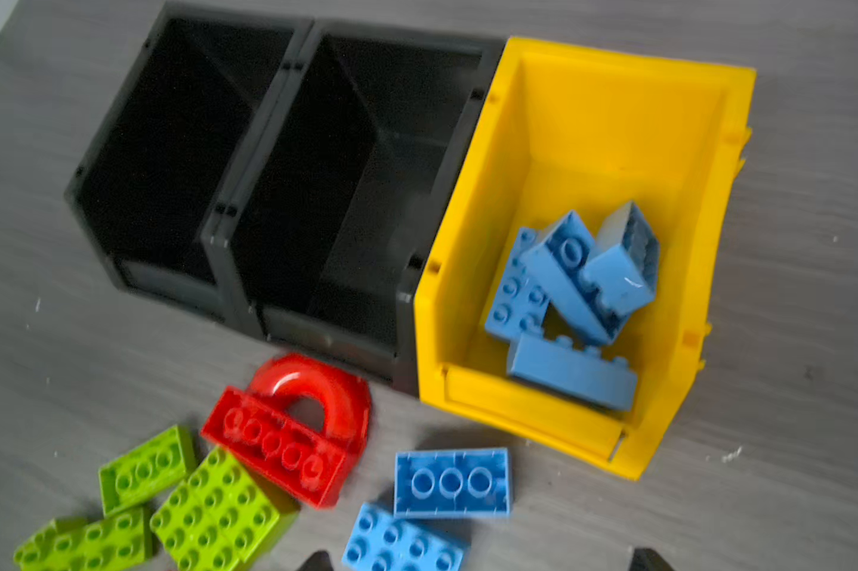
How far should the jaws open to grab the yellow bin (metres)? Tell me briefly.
About 0.119 metres.
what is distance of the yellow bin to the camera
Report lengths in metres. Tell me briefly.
The yellow bin sits about 0.230 metres away.
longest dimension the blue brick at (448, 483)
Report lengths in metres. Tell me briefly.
My estimate is 0.065 metres.
